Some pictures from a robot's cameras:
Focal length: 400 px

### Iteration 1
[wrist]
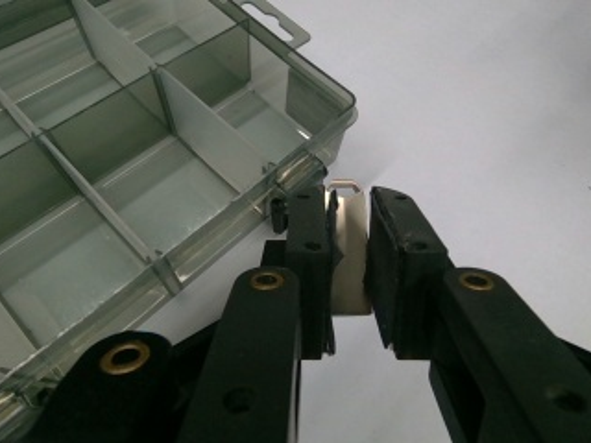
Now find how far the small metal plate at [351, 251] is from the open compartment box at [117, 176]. 129 mm.
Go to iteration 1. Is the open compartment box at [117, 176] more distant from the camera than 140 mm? Yes.
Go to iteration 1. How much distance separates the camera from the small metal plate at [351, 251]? 96 mm.

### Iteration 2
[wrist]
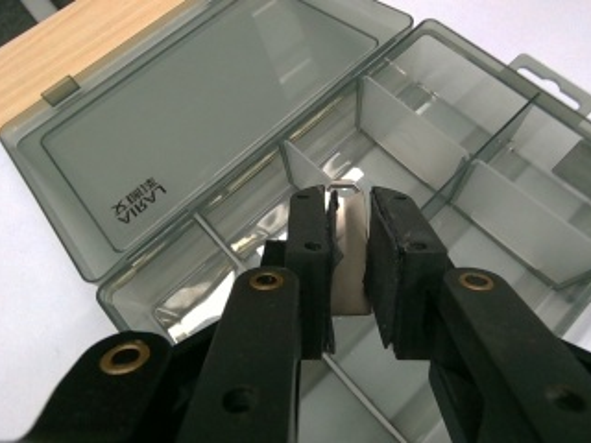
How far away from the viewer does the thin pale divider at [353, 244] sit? 100 mm.
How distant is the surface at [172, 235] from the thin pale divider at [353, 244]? 90 mm.

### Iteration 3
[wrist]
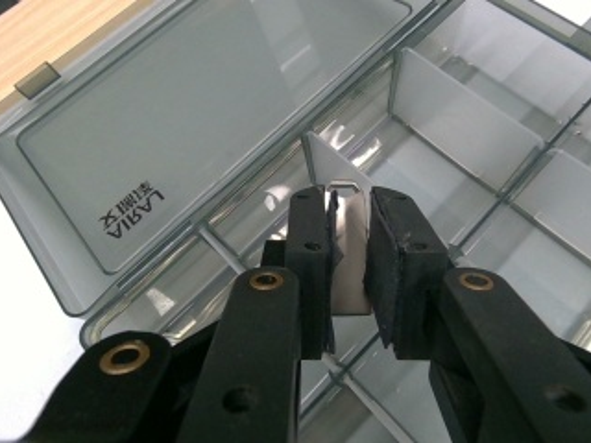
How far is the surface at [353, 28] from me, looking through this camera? 194 mm.
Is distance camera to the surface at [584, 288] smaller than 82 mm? No.
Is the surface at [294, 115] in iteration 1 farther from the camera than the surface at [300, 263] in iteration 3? Yes.

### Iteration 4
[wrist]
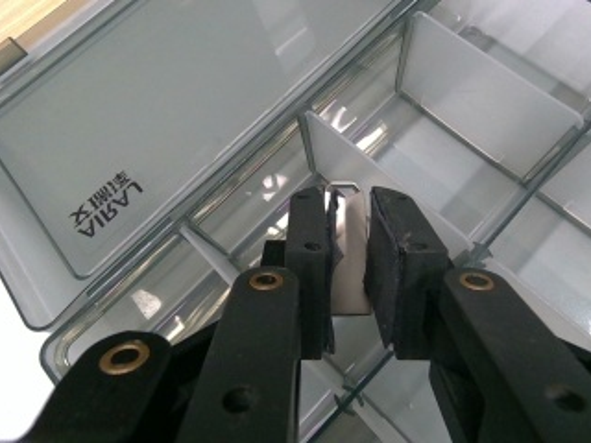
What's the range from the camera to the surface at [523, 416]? 43 mm.
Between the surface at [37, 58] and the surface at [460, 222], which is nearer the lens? The surface at [460, 222].
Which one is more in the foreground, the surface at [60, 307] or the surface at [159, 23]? The surface at [60, 307].
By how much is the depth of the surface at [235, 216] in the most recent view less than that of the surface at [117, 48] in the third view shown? 58 mm.
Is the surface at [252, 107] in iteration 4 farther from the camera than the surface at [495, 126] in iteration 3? Yes.
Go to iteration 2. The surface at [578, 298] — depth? 144 mm.
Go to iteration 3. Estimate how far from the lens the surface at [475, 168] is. 159 mm.
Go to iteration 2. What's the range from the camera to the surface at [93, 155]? 220 mm.
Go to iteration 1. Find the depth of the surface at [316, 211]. 91 mm.
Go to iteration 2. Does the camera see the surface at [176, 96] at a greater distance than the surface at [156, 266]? Yes.
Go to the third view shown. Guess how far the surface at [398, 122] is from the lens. 178 mm.
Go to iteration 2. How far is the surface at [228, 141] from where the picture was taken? 216 mm.
